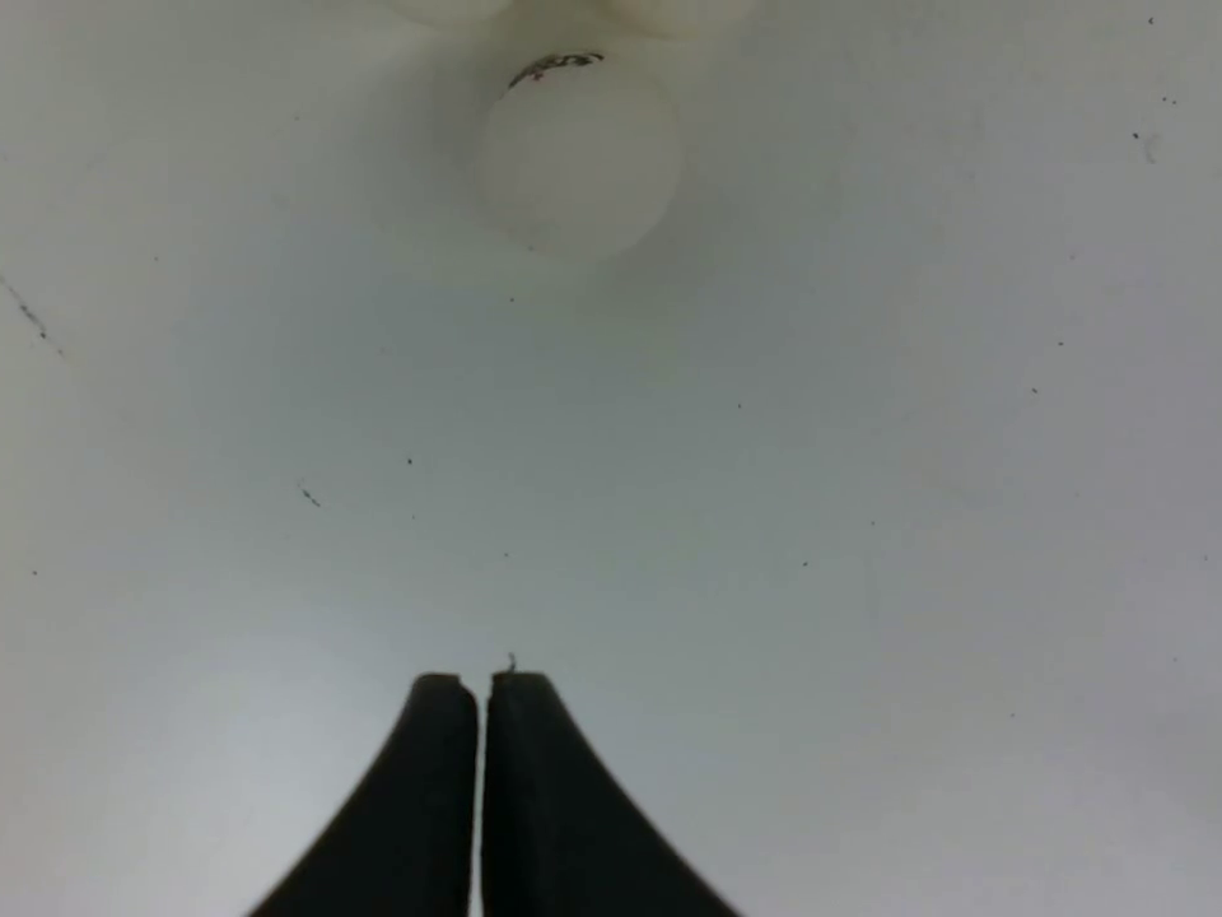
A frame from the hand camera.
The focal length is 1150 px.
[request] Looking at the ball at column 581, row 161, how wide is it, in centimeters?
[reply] That'd be about 3.8 centimeters.
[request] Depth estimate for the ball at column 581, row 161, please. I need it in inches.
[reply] Estimated at 8.5 inches.
